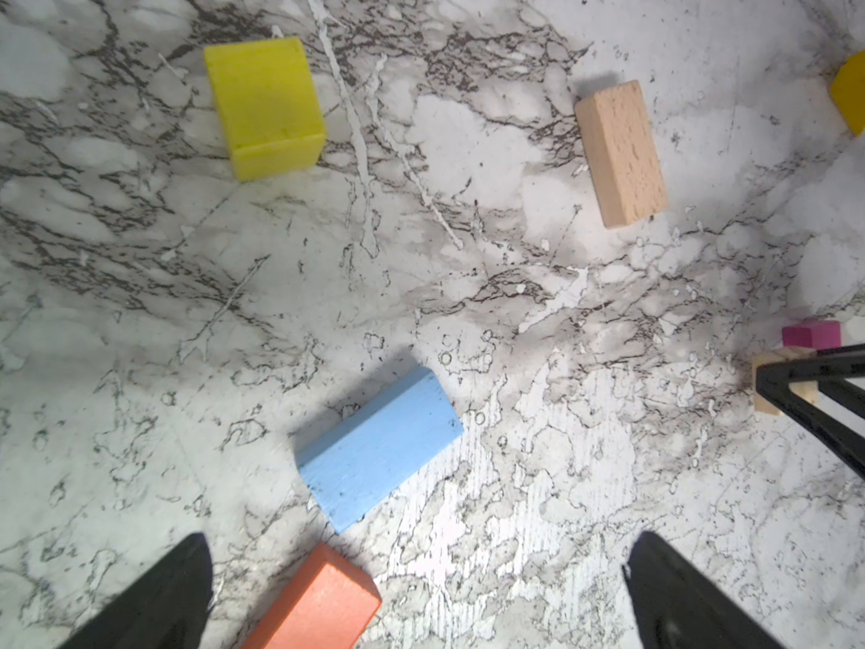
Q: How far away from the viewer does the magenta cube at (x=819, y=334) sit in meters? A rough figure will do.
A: 0.25 m.
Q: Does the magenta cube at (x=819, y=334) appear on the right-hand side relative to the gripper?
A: Yes.
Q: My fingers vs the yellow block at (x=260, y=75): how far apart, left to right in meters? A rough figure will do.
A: 0.05 m to the left.
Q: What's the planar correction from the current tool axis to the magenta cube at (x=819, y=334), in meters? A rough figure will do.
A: 0.24 m to the right, then 0.04 m down.
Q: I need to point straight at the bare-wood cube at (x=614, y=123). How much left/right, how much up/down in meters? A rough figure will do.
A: 0.09 m to the right, then 0.07 m up.
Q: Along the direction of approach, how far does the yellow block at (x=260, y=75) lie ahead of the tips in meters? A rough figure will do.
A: 0.09 m.
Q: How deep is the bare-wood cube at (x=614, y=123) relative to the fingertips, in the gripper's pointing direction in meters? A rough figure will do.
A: 0.15 m.
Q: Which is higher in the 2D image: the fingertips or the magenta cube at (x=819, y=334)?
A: The magenta cube at (x=819, y=334).
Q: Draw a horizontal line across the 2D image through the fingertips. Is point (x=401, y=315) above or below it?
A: Above.
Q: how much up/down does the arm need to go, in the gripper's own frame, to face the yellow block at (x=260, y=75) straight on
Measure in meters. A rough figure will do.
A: 0.09 m up.
